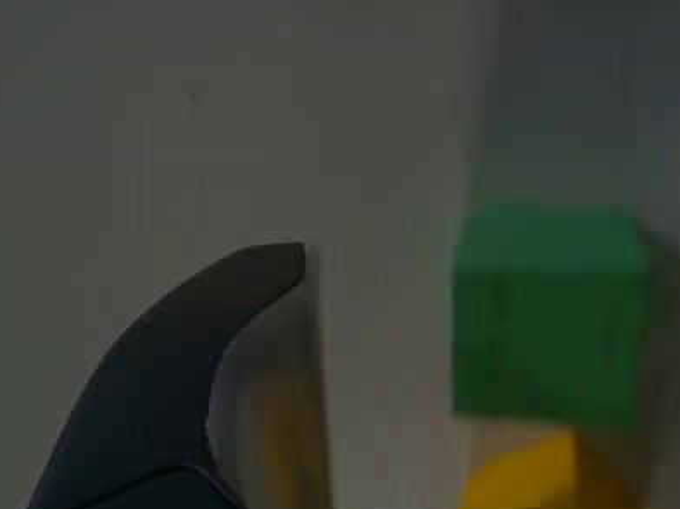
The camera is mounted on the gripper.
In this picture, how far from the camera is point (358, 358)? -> 20.9 centimeters
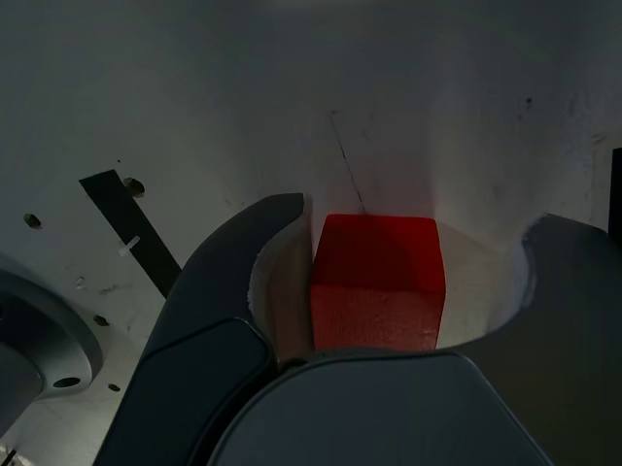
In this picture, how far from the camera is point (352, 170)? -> 13.5 centimeters
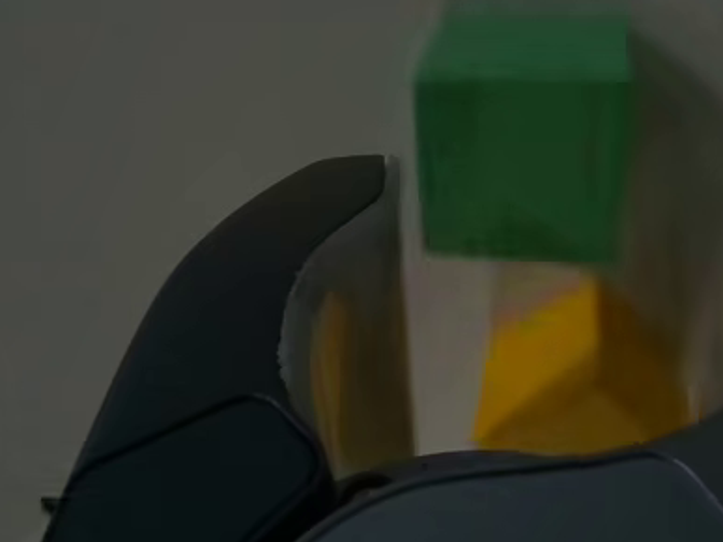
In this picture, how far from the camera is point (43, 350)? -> 27.0 centimeters
